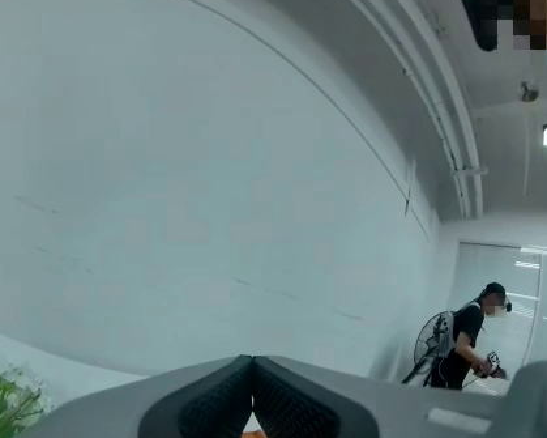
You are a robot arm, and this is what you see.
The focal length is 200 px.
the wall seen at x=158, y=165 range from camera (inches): 22.9
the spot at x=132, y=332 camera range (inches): 18.5
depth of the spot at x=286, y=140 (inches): 34.9
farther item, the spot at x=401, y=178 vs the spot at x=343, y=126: spot at x=401, y=178
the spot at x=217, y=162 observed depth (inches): 27.5
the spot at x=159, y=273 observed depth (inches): 21.7
